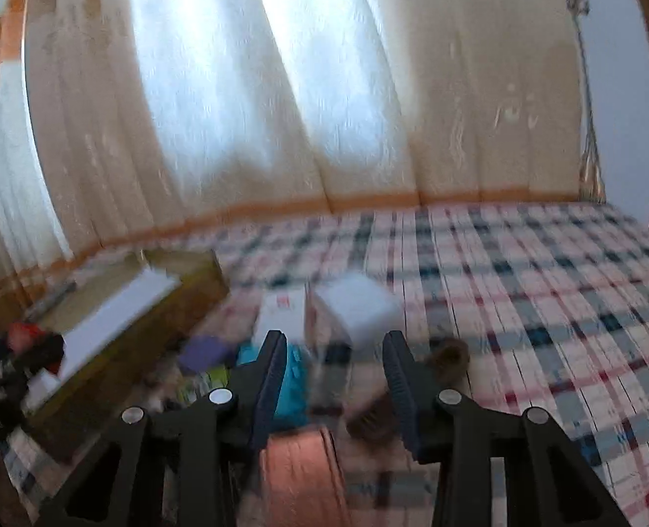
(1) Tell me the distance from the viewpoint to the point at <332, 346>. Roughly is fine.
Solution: 24 cm.
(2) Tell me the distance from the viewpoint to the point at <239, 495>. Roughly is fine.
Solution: 13 cm.
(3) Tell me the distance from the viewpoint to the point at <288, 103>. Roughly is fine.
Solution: 40 cm.
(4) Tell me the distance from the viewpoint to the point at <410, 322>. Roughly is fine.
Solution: 25 cm.
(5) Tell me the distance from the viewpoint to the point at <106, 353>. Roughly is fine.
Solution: 20 cm.
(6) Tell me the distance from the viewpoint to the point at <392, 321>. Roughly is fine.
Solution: 24 cm.
